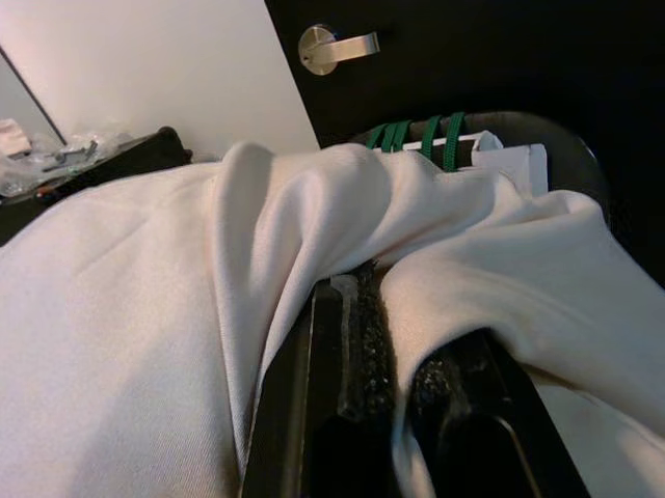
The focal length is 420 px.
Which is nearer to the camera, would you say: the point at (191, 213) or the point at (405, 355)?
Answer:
The point at (405, 355)
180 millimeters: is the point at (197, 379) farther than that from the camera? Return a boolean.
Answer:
False
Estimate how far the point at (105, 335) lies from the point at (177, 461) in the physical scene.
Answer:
36 millimeters
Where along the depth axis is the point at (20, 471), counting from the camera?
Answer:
78 millimeters
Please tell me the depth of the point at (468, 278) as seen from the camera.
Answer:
80 millimeters
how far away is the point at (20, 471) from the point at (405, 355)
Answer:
75 millimeters
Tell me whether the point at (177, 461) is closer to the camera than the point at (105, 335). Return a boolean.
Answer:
True
